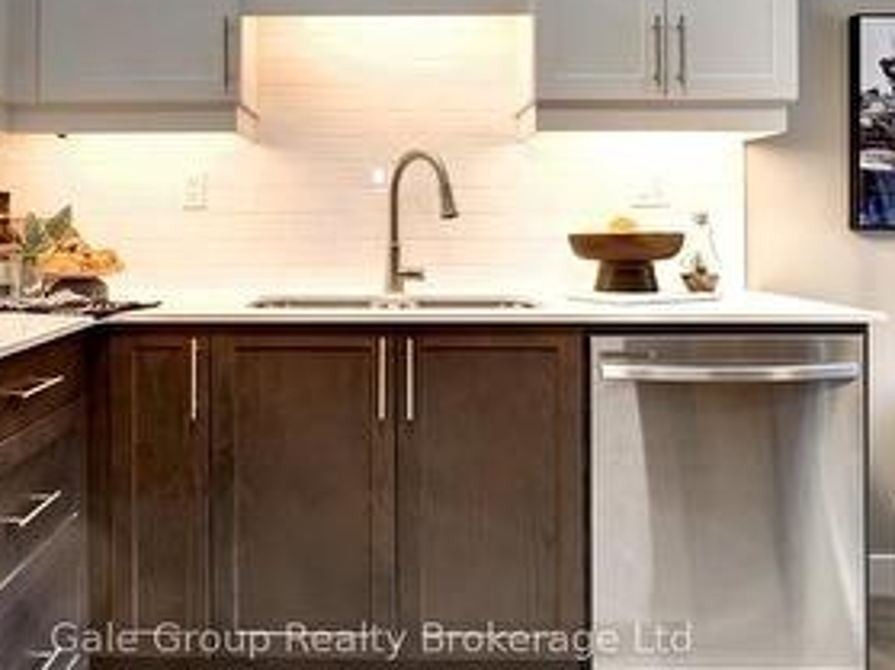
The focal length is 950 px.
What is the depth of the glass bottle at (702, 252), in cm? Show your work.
Edges: (700, 211), (699, 293)
Real size ≈ 23.6 cm
Apparent size = √((700 − 699)² + (293 − 211)²) = 82 px
Distance = focal length × real size / apparent size = 950 × 23.6 / 82 = 273.4 cm
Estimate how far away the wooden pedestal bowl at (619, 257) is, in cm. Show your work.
Edges: (568, 241), (684, 241)
Real size ≈ 30.9 cm
Apparent size = 684 − 568 = 116 px
Distance = focal length × real size / apparent size = 950 × 30.9 / 116 = 253.1 cm
